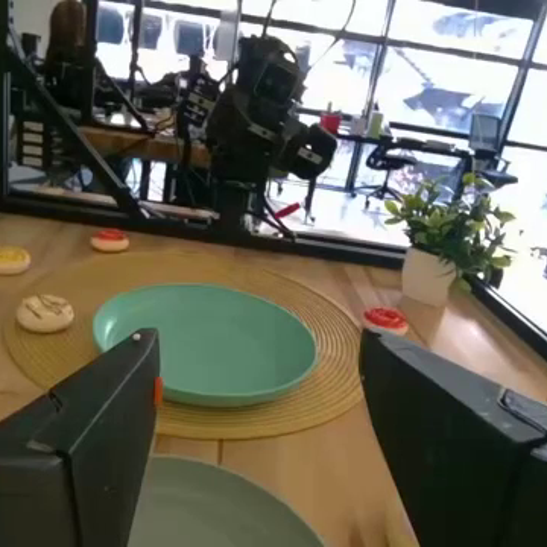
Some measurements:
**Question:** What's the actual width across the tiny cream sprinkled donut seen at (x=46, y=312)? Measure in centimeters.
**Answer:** 5.0

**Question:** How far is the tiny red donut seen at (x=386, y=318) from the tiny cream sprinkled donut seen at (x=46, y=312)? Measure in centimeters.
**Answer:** 37.4

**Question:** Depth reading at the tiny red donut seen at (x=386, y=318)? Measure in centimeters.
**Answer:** 57.6

